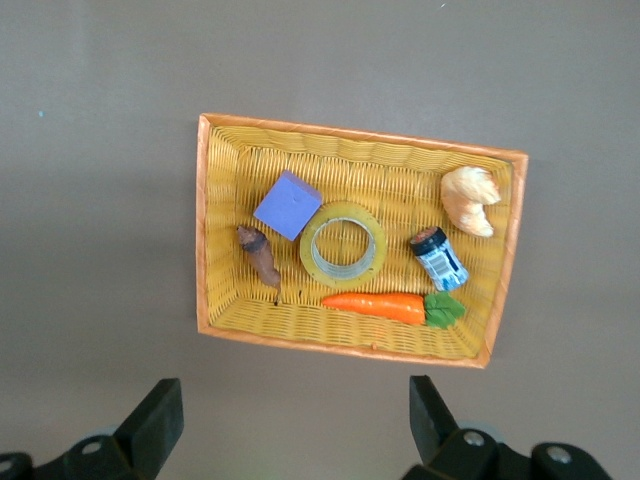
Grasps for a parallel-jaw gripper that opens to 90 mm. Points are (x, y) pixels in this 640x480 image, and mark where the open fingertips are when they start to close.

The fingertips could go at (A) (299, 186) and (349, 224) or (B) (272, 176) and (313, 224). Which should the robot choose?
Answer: B

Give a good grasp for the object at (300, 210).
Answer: [[264, 185], [315, 223]]

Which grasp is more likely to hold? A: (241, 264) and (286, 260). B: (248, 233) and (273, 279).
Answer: A

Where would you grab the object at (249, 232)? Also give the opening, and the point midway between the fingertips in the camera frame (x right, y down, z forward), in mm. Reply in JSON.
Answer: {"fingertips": [[242, 258], [279, 248]], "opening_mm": 51, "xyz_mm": [-80, 16, 507]}

